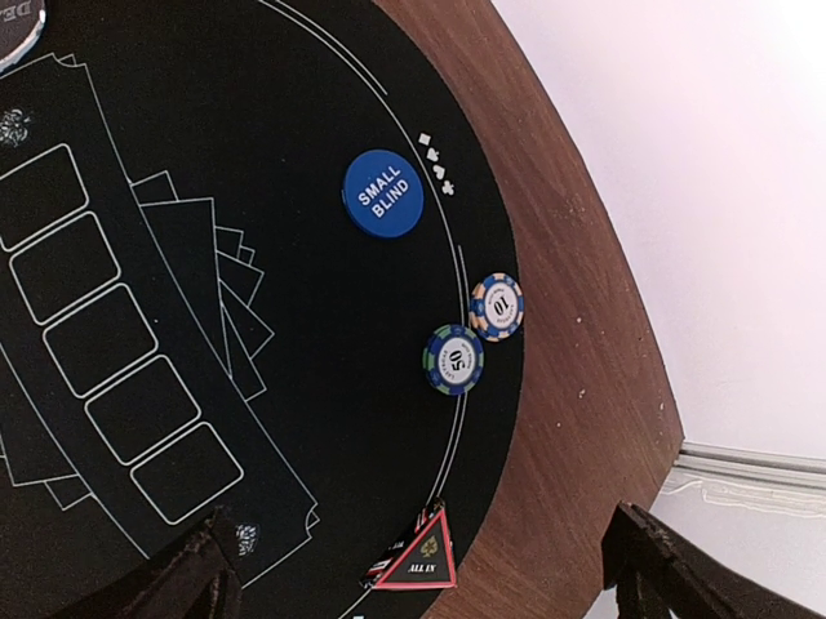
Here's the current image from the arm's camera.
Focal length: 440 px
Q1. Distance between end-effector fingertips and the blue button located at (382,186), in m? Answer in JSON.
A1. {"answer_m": 0.180}

